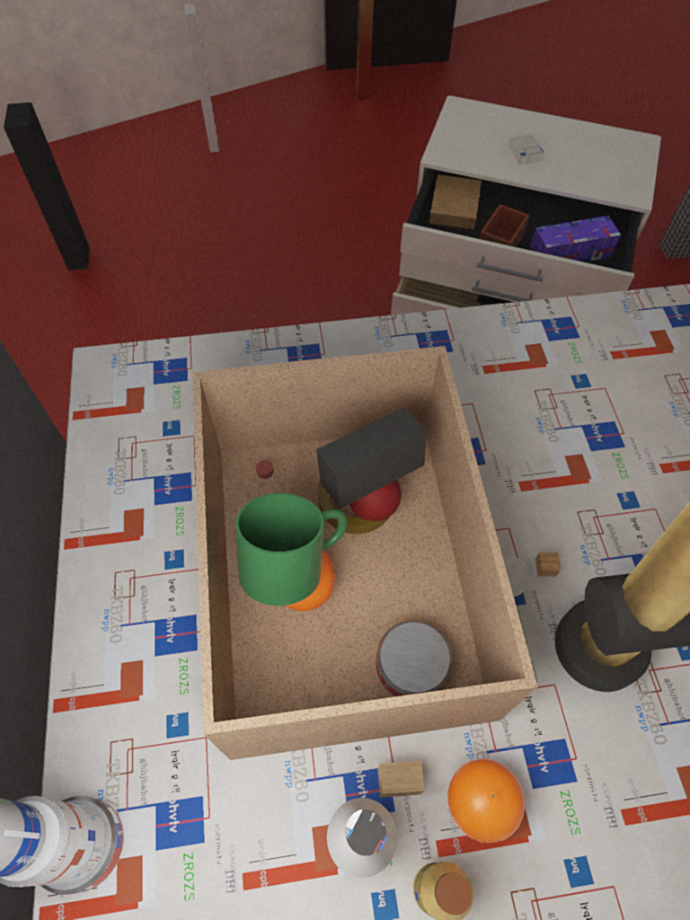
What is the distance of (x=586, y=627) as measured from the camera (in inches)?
30.22

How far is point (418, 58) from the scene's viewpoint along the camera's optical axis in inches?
113.33

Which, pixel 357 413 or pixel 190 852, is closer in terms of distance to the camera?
pixel 190 852

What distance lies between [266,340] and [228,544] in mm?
340

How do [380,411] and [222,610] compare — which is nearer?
[222,610]

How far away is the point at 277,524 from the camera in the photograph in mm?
765

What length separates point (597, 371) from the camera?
101.8 cm

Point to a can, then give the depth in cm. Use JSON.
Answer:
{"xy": [413, 659], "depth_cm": 76.3}

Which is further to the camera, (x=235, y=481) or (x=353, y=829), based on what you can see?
(x=235, y=481)

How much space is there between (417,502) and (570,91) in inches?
102.41

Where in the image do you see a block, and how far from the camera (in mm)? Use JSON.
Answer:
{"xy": [547, 564], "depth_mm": 837}

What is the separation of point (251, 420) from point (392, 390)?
18.5 centimetres

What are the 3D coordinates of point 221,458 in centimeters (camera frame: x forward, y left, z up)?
(93.0, 16.7, 0.2)

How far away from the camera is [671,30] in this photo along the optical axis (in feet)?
9.996

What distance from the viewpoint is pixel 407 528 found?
2.893 feet

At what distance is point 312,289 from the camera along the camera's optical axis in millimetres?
2233

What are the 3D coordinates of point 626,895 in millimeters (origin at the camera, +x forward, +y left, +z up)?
(683, -280, -433)

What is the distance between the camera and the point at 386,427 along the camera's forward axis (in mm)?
784

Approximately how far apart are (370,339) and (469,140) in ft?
3.523
